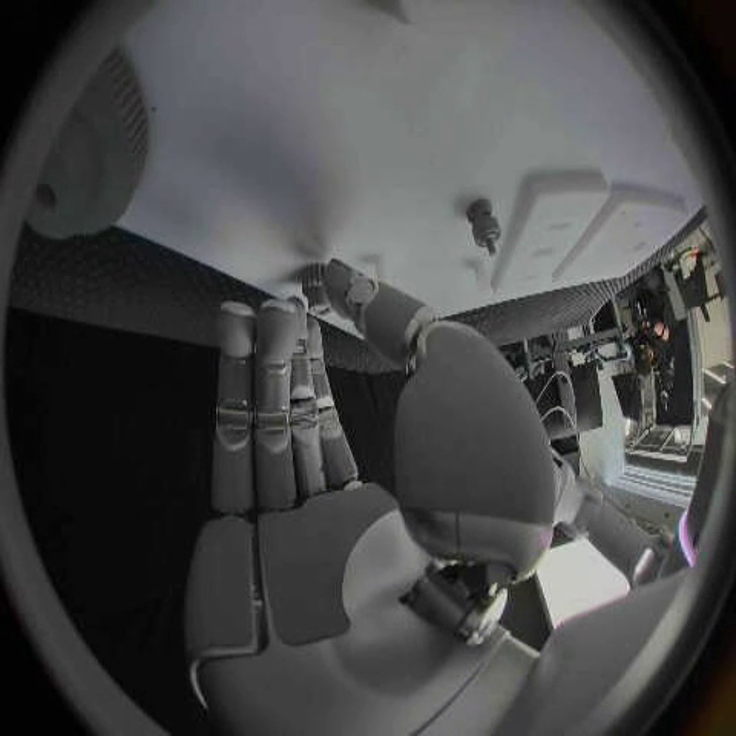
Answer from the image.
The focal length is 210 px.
Let me know whether pixel (307,232) is farther from the camera than 5.1 cm. (yes/no)
Yes.
How far is pixel (190,253) from where the picture was taken? In centimetres, please. Digits only.
7.9
Estimate the distance between the camera and pixel (190,224). In centimetres, please. Digits only.
6.4
Report the depth value at pixel (379,256). In centimetres, please. Digits only.
11.8
